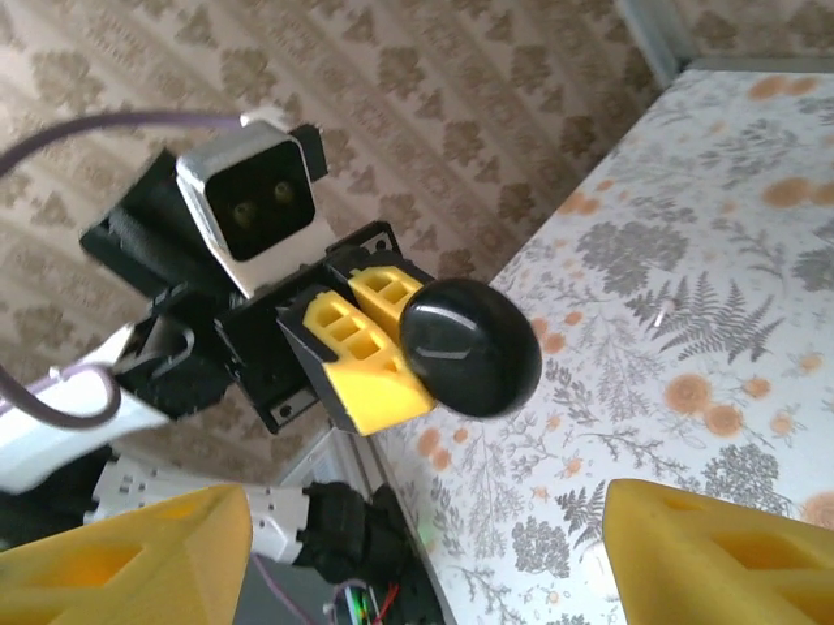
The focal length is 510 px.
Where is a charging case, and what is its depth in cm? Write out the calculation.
Location: (471, 347)
Edges: (425, 285), (516, 409)
Size in pixels = √((516 − 425)² + (409 − 285)²) = 154 px
True size ≈ 4.8 cm
Distance = focal length × true size / size in pixels = 510 × 4.8 / 154 = 15.9 cm
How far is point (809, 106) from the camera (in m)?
0.555
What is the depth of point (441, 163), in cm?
75.5
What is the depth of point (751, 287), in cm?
48.8
